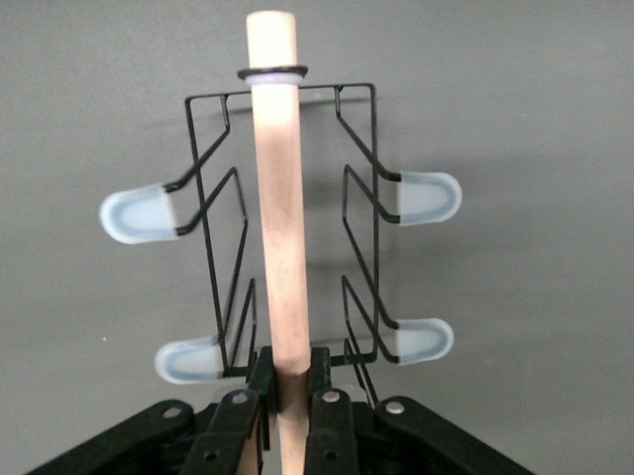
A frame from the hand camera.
How far off is the surface at (377,21) from whoever took this picture, in centimetres? Just the number. 30.4
How far apart, point to point, are the surface at (605,271) and the surface at (343,54), in centimetres? Just the number. 32.7
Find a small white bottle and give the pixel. no small white bottle in this image
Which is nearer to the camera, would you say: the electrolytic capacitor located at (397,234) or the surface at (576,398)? electrolytic capacitor not visible
At which pixel can you see the rod, and how far away, in centimetres? (280,217), 11.0cm
